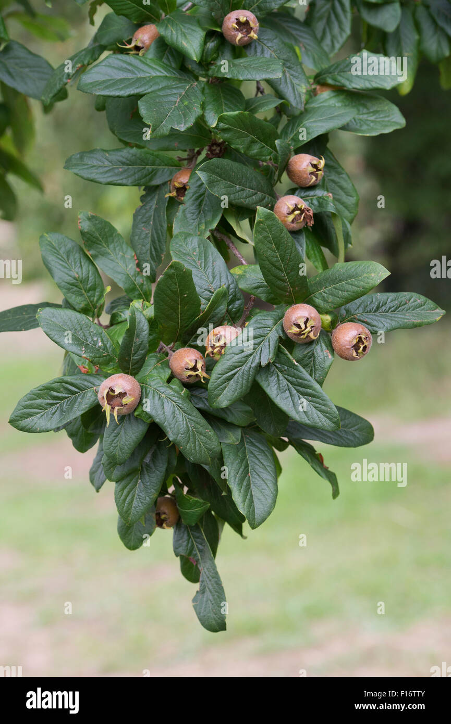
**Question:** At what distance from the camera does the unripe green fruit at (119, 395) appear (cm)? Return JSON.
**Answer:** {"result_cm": 74.4}

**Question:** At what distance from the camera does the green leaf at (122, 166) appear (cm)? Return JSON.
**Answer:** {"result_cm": 86.2}

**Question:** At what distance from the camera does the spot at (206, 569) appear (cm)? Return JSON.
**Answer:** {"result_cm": 86.4}

